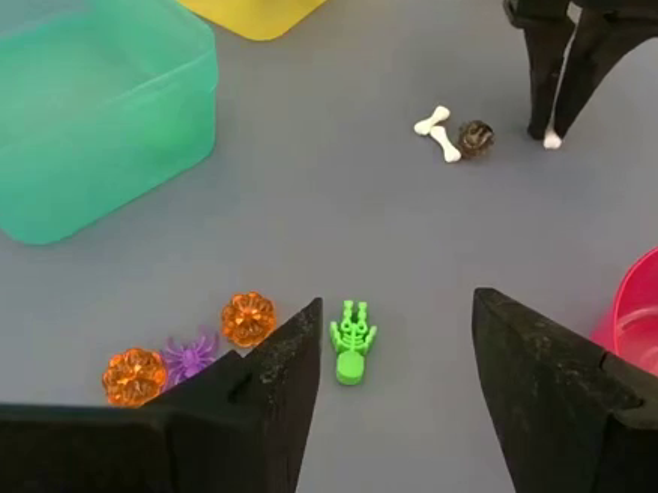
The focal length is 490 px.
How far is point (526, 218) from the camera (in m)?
0.256
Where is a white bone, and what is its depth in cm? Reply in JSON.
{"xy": [442, 111], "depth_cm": 28.9}
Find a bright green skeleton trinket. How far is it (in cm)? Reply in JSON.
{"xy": [352, 334], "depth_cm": 20.4}
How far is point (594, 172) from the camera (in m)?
0.277
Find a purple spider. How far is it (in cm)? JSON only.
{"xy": [188, 358], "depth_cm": 19.9}
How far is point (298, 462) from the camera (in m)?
0.081
